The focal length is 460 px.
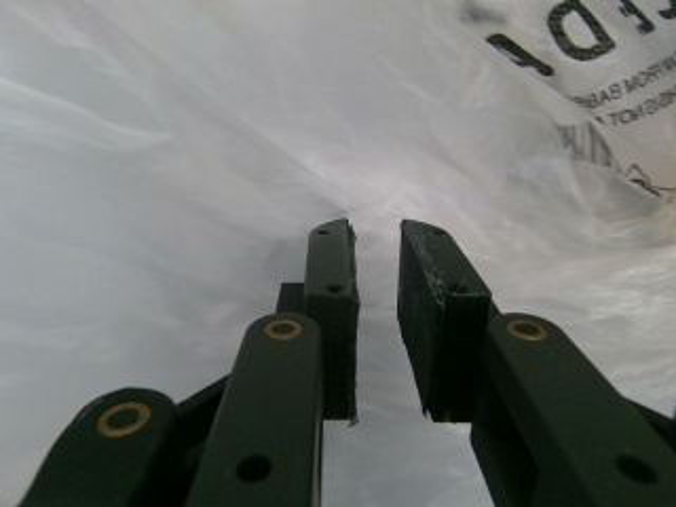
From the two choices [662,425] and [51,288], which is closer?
[662,425]

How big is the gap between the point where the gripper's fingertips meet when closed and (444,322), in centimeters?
3.8

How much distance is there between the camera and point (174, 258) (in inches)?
4.42

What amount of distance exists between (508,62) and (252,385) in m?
0.14

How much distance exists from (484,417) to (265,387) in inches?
1.48

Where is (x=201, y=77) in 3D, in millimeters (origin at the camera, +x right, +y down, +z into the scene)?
(-40, -51, 133)

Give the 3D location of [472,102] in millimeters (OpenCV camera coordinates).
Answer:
(43, -49, 148)

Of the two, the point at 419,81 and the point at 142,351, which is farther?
the point at 419,81

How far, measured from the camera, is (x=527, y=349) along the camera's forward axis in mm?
69

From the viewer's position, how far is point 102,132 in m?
0.12

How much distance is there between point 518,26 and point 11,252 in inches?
6.47

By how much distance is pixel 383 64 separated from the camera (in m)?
0.15

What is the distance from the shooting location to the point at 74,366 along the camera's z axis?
95 mm

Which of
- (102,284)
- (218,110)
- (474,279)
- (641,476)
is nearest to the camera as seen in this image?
(641,476)

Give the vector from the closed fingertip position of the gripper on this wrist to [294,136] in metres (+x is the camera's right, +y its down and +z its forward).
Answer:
(-0.021, -0.037, 0.025)

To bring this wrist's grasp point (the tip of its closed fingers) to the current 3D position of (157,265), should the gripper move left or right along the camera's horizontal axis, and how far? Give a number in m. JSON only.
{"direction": "left", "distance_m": 0.052}

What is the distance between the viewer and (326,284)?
0.08 m

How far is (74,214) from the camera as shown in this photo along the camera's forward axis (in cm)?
10.8

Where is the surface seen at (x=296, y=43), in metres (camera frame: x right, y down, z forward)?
(-0.013, -0.065, 0.141)

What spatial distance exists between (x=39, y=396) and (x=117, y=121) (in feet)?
0.23

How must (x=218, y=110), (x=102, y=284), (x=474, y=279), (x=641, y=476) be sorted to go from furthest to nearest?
(x=218, y=110) → (x=102, y=284) → (x=474, y=279) → (x=641, y=476)

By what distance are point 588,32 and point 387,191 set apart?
0.323ft

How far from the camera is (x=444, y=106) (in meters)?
0.15

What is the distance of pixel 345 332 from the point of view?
0.259ft

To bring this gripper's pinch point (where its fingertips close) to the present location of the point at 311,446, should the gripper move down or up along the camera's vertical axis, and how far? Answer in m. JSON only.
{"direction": "down", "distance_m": 0.020}

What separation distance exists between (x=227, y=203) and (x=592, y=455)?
98mm
